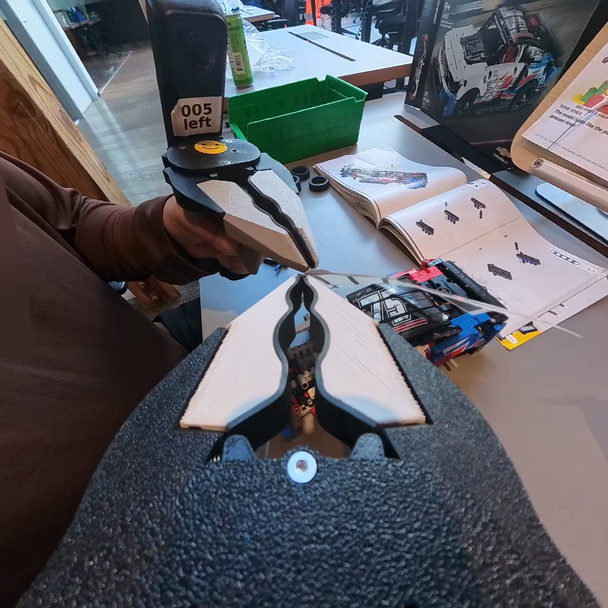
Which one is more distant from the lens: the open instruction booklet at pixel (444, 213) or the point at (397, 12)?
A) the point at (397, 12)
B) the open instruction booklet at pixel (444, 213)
A) the point at (397, 12)
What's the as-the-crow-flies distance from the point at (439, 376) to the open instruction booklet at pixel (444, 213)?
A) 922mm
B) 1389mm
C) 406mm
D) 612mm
C) 406mm
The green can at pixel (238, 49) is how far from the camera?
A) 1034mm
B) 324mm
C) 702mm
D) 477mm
C) 702mm
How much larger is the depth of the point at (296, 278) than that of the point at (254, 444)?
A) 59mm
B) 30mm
A) 59mm
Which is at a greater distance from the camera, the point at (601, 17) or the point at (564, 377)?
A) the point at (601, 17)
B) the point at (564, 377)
A) the point at (601, 17)
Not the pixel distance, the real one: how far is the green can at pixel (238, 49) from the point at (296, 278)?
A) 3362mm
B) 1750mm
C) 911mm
C) 911mm
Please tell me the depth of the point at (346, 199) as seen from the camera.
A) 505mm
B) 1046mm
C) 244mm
A) 505mm
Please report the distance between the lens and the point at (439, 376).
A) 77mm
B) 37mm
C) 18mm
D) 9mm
A) 77mm
